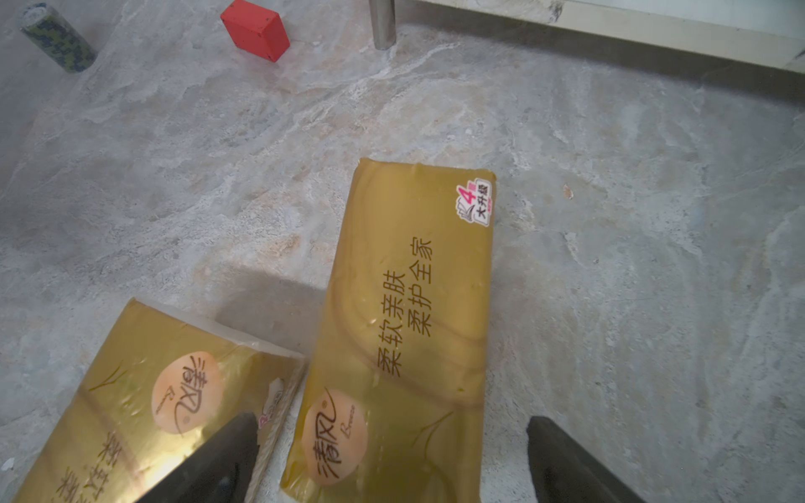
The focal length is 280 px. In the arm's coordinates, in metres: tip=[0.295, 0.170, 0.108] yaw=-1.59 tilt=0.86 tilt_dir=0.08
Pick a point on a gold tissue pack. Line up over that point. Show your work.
Gold tissue pack: pixel (390, 425)
Where the gripper would land: (396, 422)
Gap right in the image ≈ -0.002 m
Gap up in the image ≈ -0.001 m
Image right, in the arm's axes = (cos(yaw), sin(yaw)) = (cos(-1.59), sin(-1.59)) = (-0.019, -1.000)
Image up, in the arm's axes = (-sin(yaw), cos(yaw)) = (1.000, -0.019)
Move = gap right × image right + gap up × image up = -0.002 × (-0.019, -1.000) + (-0.001) × (1.000, -0.019) = (-0.001, 0.002) m
Target = tip + move = (0.295, 0.170) + (-0.001, 0.002) = (0.294, 0.172) m
Distance to move = √((-0.001)² + 0.002²) = 0.002 m
Lined up already (within 0.02 m)? 0.002 < 0.02, so yes
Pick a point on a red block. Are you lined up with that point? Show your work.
Red block: pixel (255, 28)
Where the gripper would land: (396, 422)
Gap right in the image ≈ -0.143 m
Gap up in the image ≈ 0.319 m
Image right, in the arm's axes = (cos(yaw), sin(yaw)) = (cos(-1.59), sin(-1.59)) = (-0.019, -1.000)
Image up, in the arm's axes = (-sin(yaw), cos(yaw)) = (1.000, -0.019)
Move = gap right × image right + gap up × image up = -0.143 × (-0.019, -1.000) + 0.319 × (1.000, -0.019) = (0.322, 0.137) m
Target = tip + move = (0.295, 0.170) + (0.322, 0.137) = (0.617, 0.307) m
Distance to move = √(0.322² + 0.137²) = 0.350 m
Lined up (within 0.02 m)? 0.350 ≥ 0.02, so no
